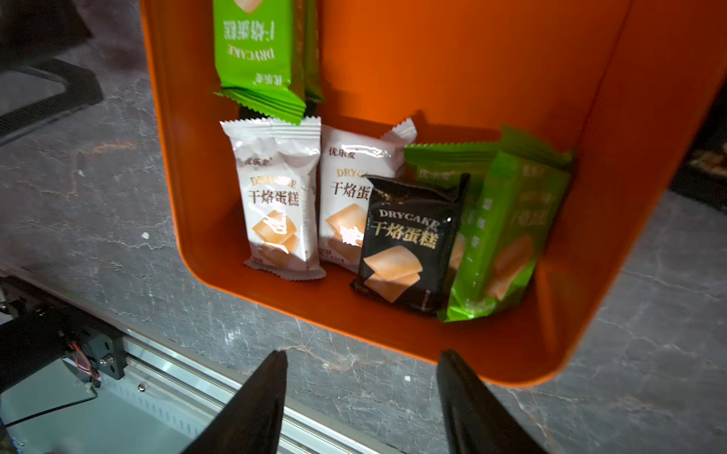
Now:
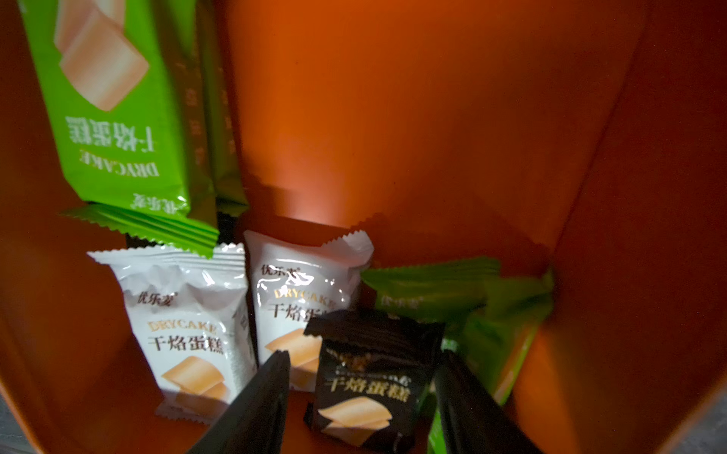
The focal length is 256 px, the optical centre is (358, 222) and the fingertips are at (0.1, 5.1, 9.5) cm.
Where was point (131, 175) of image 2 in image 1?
[257, 59]
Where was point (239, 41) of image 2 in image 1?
out of view
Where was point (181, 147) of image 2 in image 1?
[290, 36]
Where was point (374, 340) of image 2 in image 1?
[413, 184]
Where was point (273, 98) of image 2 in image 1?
[349, 18]
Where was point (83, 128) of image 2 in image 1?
[232, 28]
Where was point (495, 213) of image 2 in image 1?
[519, 104]
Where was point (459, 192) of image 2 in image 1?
[489, 87]
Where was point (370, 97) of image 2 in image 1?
[421, 11]
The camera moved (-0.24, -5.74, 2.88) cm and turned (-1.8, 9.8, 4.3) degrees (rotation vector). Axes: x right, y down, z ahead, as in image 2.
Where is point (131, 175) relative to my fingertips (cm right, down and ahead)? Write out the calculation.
Match in image 1: (257, 59)
Lens distortion: small, but non-square pixels can throw off triangulation
Estimated depth ≈ 8.0 cm
Right of the camera = (x − centre x) × depth ÷ focal length = (131 − 358) × 8.0 ÷ 256 = -7.1 cm
Down from the camera = (y − centre y) × depth ÷ focal length = (175 − 222) × 8.0 ÷ 256 = -1.5 cm
From the fingertips = (right, down, depth) − fingertips = (-7.1, -1.5, 8.0) − (0.1, 5.1, 9.5) = (-7.2, -6.6, -1.5) cm
Would closing now pinch that exact spot? no
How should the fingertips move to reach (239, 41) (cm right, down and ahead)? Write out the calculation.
Match in image 1: out of view, so can't triangulate
Estimated depth ≈ 9.1 cm
Right of the camera ≈ -4.2 cm
Down from the camera ≈ -6.0 cm
From the fingertips = (right, down, depth) − fingertips = (-4.2, -6.0, 9.1) − (0.1, 5.1, 9.5) = (-4.3, -11.1, -0.4) cm
Would closing now pinch that exact spot? no
